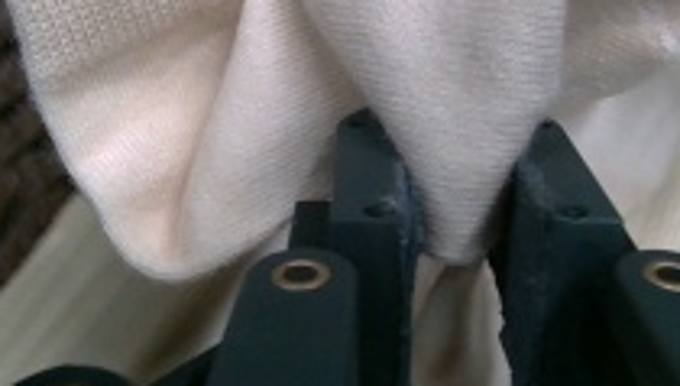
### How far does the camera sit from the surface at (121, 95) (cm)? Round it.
around 10 cm

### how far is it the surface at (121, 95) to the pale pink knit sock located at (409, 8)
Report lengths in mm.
around 43 mm

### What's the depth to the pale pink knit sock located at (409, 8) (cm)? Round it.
around 8 cm

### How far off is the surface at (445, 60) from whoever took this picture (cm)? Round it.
around 8 cm

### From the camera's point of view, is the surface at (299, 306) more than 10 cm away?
nope

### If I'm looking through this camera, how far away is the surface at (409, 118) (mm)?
around 89 mm

